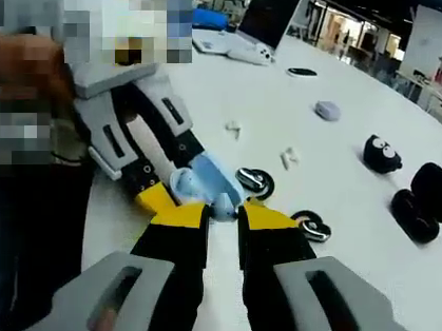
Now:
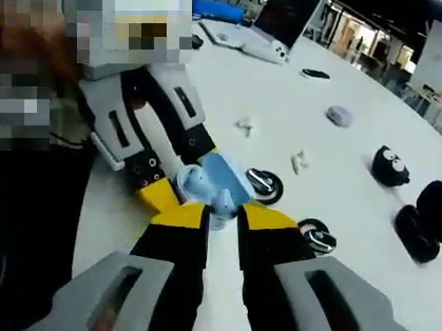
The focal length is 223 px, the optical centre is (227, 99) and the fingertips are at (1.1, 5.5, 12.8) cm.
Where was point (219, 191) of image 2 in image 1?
[217, 194]
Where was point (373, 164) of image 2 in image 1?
[364, 154]
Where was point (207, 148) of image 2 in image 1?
[196, 151]
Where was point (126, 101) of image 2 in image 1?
[118, 115]
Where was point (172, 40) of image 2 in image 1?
[160, 53]
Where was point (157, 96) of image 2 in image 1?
[147, 108]
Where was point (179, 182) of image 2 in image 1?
[172, 185]
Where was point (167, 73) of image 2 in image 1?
[153, 86]
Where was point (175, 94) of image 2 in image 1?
[163, 104]
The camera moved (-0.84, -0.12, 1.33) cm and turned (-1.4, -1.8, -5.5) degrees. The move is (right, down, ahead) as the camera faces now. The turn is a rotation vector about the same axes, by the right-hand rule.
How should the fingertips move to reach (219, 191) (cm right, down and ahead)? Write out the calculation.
Same point in image 1: (217, 194)
Lens distortion: too large to triangulate
Depth ~ 13.9 cm
Right of the camera ~ -0.5 cm
Down from the camera ~ 6.1 cm
Offset = (right, down, depth) - fingertips = (-0.5, 6.1, 13.9) - (1.1, 5.5, 12.8) = (-1.6, 0.6, 1.1) cm
Would closing now pinch that exact spot? maybe
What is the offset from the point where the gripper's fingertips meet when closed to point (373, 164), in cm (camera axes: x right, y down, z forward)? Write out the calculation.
Same point in image 1: (364, 154)
Lens distortion: too large to triangulate
Depth ~ 27.8 cm
Right of the camera ~ 22.5 cm
Down from the camera ~ 10.1 cm
Offset = (right, down, depth) - fingertips = (22.5, 10.1, 27.8) - (1.1, 5.5, 12.8) = (21.4, 4.6, 15.0) cm
Would closing now pinch that exact spot? no
